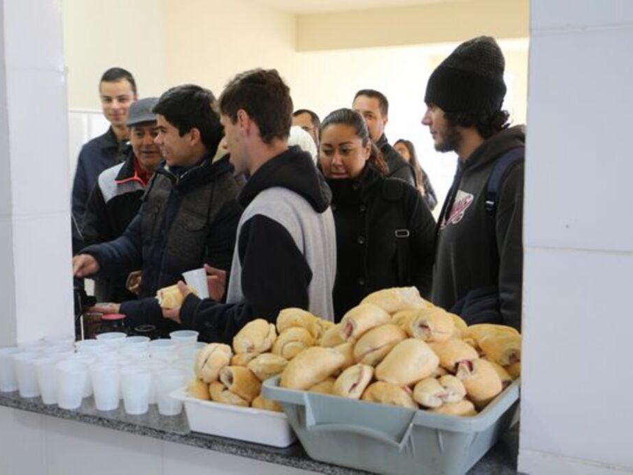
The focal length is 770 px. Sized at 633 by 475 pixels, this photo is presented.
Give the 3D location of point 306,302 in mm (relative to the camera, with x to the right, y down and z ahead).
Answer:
(-22, 149, 1757)

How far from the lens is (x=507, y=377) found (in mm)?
1094

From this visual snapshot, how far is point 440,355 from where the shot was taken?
1.03 metres

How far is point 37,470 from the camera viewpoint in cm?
145

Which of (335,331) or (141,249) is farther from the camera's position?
(141,249)

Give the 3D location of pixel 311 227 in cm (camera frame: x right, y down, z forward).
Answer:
(-1, -2, 182)

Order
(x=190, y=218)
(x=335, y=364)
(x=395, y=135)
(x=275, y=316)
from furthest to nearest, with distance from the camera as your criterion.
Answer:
(x=395, y=135) → (x=190, y=218) → (x=275, y=316) → (x=335, y=364)

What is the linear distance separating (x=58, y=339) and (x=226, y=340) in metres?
0.38

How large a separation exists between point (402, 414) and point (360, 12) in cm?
700

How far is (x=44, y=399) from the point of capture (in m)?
1.34

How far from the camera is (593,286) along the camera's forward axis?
98cm

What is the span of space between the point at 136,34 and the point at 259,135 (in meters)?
3.50

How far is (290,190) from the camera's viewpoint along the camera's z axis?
1.84m

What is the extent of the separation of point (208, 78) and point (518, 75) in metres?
5.35

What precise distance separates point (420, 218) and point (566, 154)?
1521 mm

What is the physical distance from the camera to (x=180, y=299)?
184 centimetres

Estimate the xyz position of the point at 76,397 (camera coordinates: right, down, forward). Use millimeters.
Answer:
(-409, 272, 1305)

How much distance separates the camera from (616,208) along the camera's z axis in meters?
0.96

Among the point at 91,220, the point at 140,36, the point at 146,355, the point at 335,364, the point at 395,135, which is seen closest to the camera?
the point at 335,364

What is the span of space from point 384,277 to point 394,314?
1319 millimetres

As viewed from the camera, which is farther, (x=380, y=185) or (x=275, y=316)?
(x=380, y=185)

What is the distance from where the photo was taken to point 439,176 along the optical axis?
10.8 m

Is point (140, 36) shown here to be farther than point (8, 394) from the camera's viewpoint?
Yes
